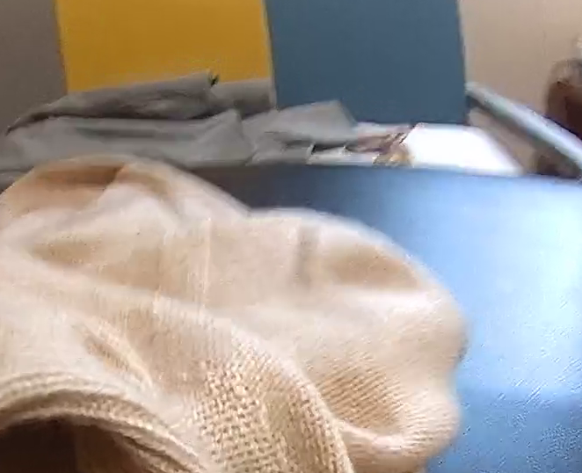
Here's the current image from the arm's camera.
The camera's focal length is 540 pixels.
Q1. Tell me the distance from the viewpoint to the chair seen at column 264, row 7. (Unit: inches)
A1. About 38 inches.

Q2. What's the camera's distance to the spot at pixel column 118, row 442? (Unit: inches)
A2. It's roughly 3 inches from the lens.

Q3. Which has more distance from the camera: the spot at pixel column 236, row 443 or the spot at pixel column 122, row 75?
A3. It's the spot at pixel column 122, row 75.

